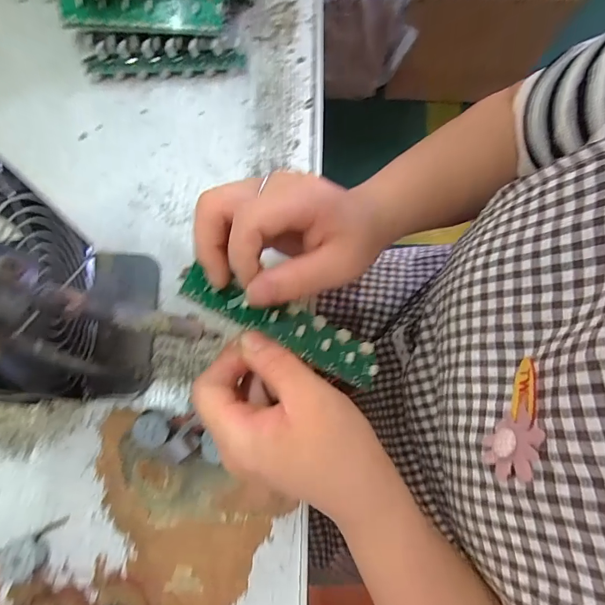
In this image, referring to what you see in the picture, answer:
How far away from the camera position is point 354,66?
3.436 feet

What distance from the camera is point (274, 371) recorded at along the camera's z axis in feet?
0.681

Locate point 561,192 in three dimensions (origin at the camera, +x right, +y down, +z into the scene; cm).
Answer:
(14.2, -6.0, 23.4)

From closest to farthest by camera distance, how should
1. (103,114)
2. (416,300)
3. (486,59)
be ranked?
(103,114), (416,300), (486,59)

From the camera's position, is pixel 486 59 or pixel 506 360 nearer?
pixel 506 360

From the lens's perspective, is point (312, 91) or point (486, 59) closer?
point (312, 91)

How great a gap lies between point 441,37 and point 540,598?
1.158m

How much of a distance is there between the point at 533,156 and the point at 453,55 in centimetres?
96.6

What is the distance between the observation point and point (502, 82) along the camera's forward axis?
4.138ft

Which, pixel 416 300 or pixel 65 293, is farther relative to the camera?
pixel 416 300

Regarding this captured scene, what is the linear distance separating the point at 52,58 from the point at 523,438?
452 millimetres

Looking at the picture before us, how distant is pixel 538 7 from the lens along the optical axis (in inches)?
43.37

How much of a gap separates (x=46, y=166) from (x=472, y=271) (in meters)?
0.336

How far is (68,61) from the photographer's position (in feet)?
1.135

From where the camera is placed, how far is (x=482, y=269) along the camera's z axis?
0.260 m

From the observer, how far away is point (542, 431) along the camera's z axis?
0.195m

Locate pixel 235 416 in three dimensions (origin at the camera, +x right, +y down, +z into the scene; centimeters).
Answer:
(-3.4, 5.7, 19.3)

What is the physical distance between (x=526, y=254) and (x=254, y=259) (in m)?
0.157

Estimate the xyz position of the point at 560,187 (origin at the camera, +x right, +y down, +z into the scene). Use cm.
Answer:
(14.2, -6.3, 23.5)

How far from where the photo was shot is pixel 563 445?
7.36 inches

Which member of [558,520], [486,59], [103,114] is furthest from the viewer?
[486,59]

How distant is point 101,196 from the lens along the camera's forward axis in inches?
12.54

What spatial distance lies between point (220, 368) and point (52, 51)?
334mm
